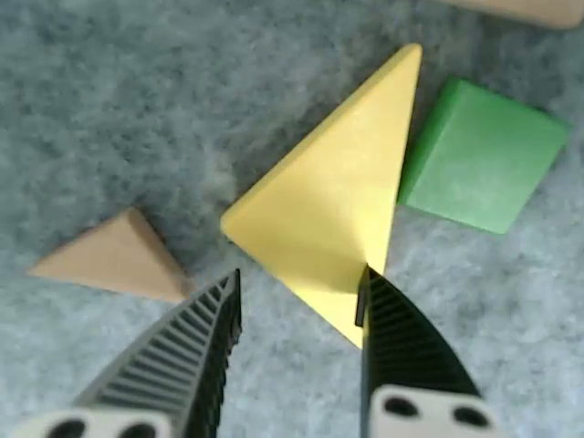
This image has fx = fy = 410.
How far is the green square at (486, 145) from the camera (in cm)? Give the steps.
Physical size ~ 3.7 cm
Edge pixels: (457, 220), (506, 98)
Size in the image = sqrt((506 - 457)**2 + (220 - 98)**2) = 131 px
Distance from the camera = focal length * physical size / size in the image = 410 * 3.7 / 131 = 11.6 cm
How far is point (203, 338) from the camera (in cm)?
9.7
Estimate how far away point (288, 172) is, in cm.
11.9
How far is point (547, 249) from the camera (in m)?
0.14
